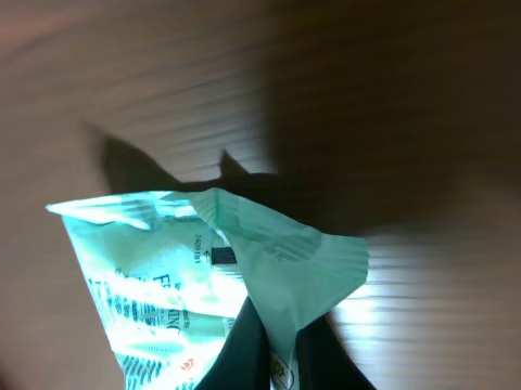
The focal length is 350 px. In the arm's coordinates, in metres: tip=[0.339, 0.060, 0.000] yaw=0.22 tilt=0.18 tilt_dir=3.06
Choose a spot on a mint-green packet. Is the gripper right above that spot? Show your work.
Mint-green packet: at (145, 236)
Spot straight below the gripper: (282, 291)
Gap right in the picture ≈ -0.039 m
Gap up in the picture ≈ 0.019 m
Picture right, in the arm's axes = (cos(yaw), sin(yaw)) = (cos(0.22), sin(0.22)) = (0.976, 0.218)
Picture up, in the arm's axes = (-sin(yaw), cos(yaw)) = (-0.218, 0.976)
Move = gap right × picture right + gap up × picture up = -0.039 × (0.976, 0.218) + 0.019 × (-0.218, 0.976) = (-0.042, 0.010) m
New position = tip + move = (0.339, 0.060) + (-0.042, 0.010) = (0.297, 0.070) m
Distance to move = √((-0.042)² + 0.010²) = 0.043 m
Lined up (within 0.02 m)? 0.043 ≥ 0.02, so no
